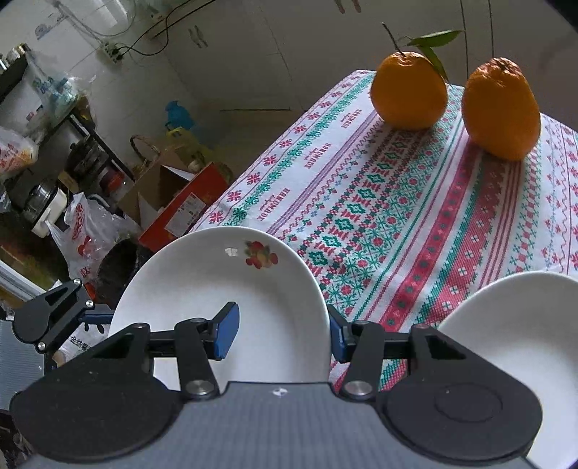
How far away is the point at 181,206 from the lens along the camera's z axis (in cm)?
71.7

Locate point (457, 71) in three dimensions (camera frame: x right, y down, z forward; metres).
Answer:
(0.555, -0.549, 0.564)

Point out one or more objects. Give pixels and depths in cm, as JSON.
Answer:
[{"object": "plate", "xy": [224, 284], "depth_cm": 18.0}]

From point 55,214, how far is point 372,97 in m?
1.276

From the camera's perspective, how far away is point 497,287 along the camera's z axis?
10.7 cm

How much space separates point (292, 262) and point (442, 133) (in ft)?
0.687

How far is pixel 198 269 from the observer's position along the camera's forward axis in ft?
0.612

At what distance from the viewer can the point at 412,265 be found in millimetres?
166

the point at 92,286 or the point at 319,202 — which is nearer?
the point at 319,202

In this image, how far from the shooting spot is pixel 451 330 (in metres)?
0.110

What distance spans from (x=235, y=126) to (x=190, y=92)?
38.4 cm

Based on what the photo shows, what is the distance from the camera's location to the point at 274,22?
0.779 meters

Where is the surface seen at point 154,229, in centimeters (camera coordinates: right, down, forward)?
(-34.7, -4.9, 68.7)

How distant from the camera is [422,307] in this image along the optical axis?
149mm

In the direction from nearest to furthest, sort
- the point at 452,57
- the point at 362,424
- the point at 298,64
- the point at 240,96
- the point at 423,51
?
the point at 362,424 < the point at 423,51 < the point at 452,57 < the point at 298,64 < the point at 240,96

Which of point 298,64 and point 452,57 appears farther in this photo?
point 298,64

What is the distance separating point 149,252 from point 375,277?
79.0 centimetres

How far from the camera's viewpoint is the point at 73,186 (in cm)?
101.1
